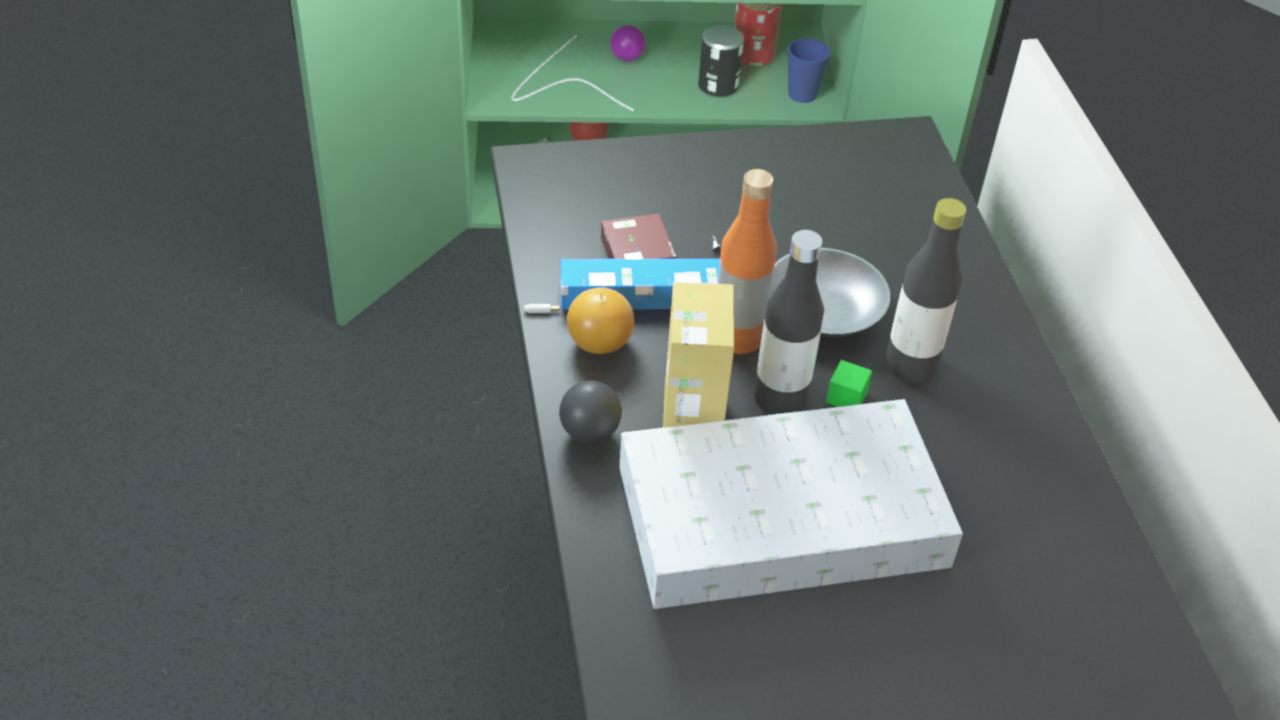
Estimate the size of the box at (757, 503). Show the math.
Physical size ≈ 31.2 cm
Opposite edges: (633, 521), (938, 479)
Apparent size = √((938 - 633)² + (521 - 479)²) = 308 px
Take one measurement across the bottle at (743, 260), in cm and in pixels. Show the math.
Physical size ≈ 5.8 cm
Opposite edges: (720, 258), (774, 264)
Apparent size = √((774 - 720)² + (264 - 258)²) = 54 px
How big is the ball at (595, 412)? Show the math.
Physical size ≈ 6.5 cm
Opposite edges: (559, 412), (621, 412)
Apparent size = 621 - 559 = 62 px
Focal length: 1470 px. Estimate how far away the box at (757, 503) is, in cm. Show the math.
Depth = focal length × physical size / apparent size = 1470 × 31.2 / 308 = 148.9 cm
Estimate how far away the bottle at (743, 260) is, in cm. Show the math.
Depth = focal length × physical size / apparent size = 1470 × 5.8 / 54 = 157.9 cm
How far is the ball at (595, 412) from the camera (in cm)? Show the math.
Depth = focal length × physical size / apparent size = 1470 × 6.5 / 62 = 154.1 cm
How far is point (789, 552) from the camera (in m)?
1.408
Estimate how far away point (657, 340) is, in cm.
168.0
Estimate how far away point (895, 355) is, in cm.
164.0
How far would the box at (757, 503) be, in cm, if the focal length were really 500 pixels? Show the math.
Depth = focal length × physical size / apparent size = 500 × 31.2 / 308 = 50.6 cm
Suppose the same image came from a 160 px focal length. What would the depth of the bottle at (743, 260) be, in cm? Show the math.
Depth = focal length × physical size / apparent size = 160 × 5.8 / 54 = 17.2 cm
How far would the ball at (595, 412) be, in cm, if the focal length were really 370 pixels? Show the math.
Depth = focal length × physical size / apparent size = 370 × 6.5 / 62 = 38.8 cm
